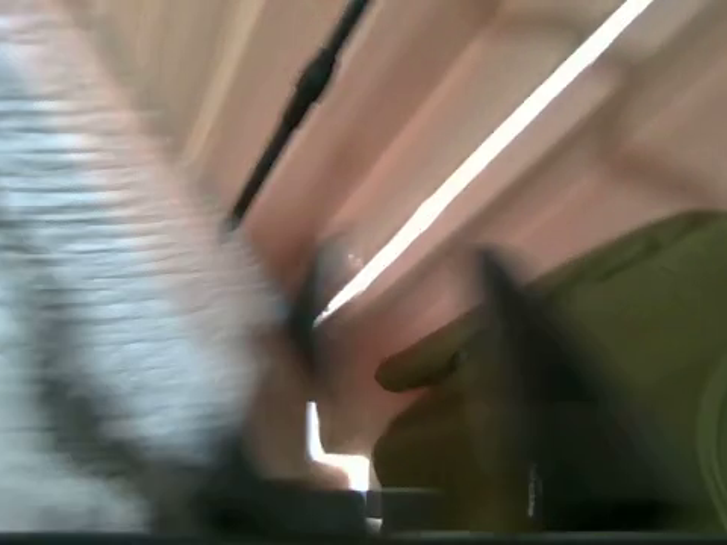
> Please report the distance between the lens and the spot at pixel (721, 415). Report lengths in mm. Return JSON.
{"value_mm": 363}
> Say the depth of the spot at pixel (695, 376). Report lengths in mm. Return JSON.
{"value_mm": 390}
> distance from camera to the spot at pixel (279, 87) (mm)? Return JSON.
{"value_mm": 726}
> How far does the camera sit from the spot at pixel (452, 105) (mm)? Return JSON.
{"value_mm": 580}
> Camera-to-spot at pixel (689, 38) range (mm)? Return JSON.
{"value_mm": 411}
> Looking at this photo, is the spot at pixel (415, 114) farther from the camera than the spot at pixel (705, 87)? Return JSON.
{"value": true}
